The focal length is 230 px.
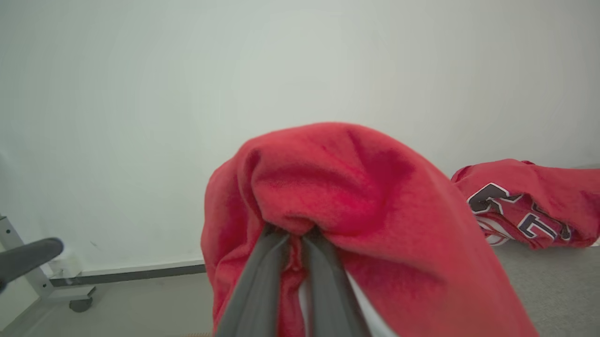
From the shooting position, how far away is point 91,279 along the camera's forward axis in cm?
86.5

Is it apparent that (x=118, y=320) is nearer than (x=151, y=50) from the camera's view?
No

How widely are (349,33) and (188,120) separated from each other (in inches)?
19.83

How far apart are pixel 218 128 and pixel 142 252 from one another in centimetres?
56.7

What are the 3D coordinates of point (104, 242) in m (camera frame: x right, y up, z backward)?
(-0.716, -0.205, -0.826)

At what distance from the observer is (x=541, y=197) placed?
23.1 cm

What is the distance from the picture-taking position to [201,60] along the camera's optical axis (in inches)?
23.93

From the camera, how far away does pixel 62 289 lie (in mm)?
770

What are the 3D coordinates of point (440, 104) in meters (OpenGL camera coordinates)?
(0.409, 0.238, -0.642)

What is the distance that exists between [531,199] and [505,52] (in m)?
0.595

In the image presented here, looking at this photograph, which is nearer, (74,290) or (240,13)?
(240,13)

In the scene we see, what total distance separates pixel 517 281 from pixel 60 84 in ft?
3.567

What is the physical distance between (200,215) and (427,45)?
84.9 centimetres

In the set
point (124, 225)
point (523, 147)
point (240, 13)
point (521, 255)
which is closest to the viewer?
point (521, 255)

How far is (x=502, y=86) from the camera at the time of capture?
0.620m

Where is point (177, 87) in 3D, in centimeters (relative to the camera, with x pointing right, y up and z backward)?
(-33.8, 27.8, -63.3)

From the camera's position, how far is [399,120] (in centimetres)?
66.2

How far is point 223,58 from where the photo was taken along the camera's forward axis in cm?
60.6

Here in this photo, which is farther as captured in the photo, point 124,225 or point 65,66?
point 124,225

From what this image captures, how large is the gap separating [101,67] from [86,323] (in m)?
0.809

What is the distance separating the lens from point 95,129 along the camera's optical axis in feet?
2.214

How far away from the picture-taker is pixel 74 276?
84.0 centimetres

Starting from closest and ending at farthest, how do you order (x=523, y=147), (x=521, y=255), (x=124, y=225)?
(x=521, y=255), (x=523, y=147), (x=124, y=225)
